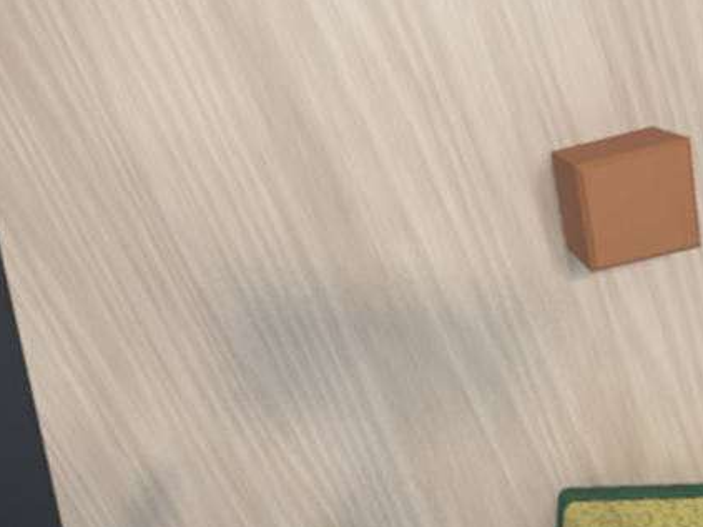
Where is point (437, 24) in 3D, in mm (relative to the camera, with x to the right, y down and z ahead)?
(19, -53, 172)

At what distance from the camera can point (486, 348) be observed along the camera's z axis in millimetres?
193

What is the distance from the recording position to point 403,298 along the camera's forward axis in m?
0.190

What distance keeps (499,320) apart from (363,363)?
36mm

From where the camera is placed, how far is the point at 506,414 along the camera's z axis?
19.8cm

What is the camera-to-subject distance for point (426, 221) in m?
0.184

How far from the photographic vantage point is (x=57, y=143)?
0.180m

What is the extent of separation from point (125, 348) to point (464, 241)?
0.295ft

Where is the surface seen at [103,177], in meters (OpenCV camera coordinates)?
(-0.058, -0.020, 0.182)

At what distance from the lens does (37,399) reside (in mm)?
199

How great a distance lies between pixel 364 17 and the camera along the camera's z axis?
6.75 inches

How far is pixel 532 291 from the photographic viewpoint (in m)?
0.189
